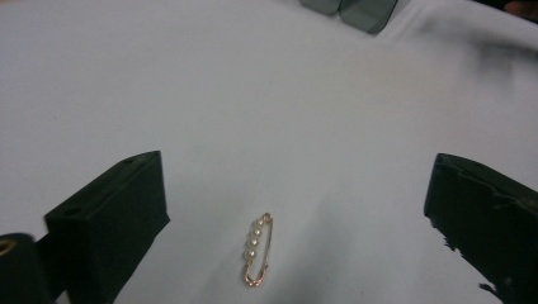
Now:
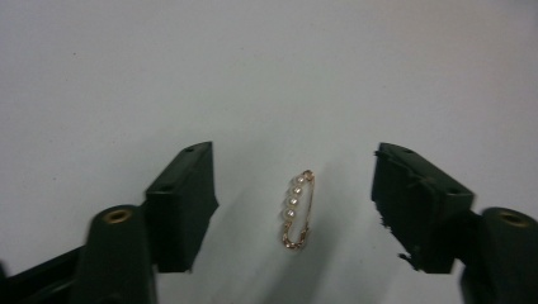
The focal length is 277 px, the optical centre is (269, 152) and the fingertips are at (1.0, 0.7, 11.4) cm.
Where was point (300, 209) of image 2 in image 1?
[259, 249]
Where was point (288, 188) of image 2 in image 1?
[250, 230]
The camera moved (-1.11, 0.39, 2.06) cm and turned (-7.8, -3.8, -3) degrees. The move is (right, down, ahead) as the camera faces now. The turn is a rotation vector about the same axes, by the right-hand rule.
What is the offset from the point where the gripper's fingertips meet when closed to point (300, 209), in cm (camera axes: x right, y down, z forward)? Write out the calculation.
In image 1: (259, 249)
Lens distortion: small
With the camera's turn undone = (259, 249) rotated by (7.8, 3.8, 3) degrees = (274, 208)
Disparity in x = 274 - 300 = -26 px
Pixels from centre = 274 - 269 = 5 px
Depth = (focal length × move right - pixels from centre × move ahead) / disparity = (277 × (-1.11) - 5 × 2.06) / (-26) = (-307.47 - 10.3) / (-26) = -317.77 / (-26) = 12.2 cm
Right of the camera = (x - centre x) × depth / focal length = (300 - 269) × 12.2 / 277 = 1.4 cm
Down from the camera = (y - centre y) × depth / focal length = (209 - 152) × 12.2 / 277 = 2.5 cm
Offset = (right, down, depth) - fingertips = (1.4, 2.5, 12.2) - (1.0, 0.7, 11.4) = (0.4, 1.8, 0.8) cm
Is that point where the fingertips would close? no
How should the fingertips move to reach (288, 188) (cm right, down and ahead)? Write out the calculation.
In image 1: (250, 230)
Lens distortion: small
With the camera's turn undone = (250, 230) rotated by (7.8, 3.8, 3) degrees = (266, 190)
Disparity in x = 266 - 288 = -22 px
Pixels from centre = 266 - 269 = -3 px
Depth = (focal length × move right - pixels from centre × move ahead) / disparity = (277 × (-1.11) - (-3) × 2.06) / (-22) = (-307.47 - (-6.18)) / (-22) = -301.29 / (-22) = 13.7 cm
Right of the camera = (x - centre x) × depth / focal length = (288 - 269) × 13.7 / 277 = 0.9 cm
Down from the camera = (y - centre y) × depth / focal length = (188 - 152) × 13.7 / 277 = 1.8 cm
Offset = (right, down, depth) - fingertips = (0.9, 1.8, 13.7) - (1.0, 0.7, 11.4) = (-0.1, 1.1, 2.3) cm
Is that point where the fingertips would close? no
